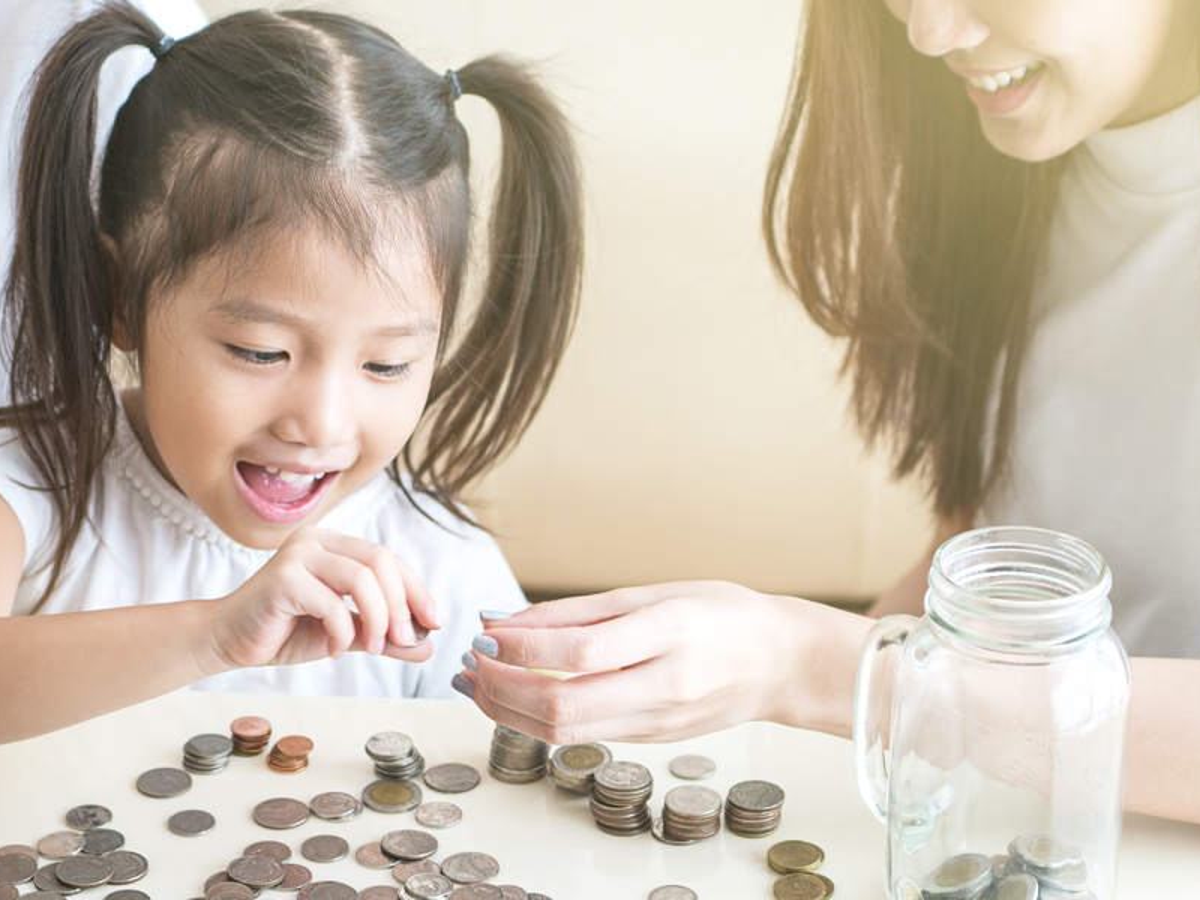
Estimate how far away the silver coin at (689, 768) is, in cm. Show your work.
Endpoints: (668, 767), (717, 767)
True size ≈ 3.2 cm
Size in pixels = 717 - 668 = 49 px
Focal length ≈ 1490 px
Depth = focal length * true size / size in pixels = 1490 * 3.2 / 49 = 97.3 cm
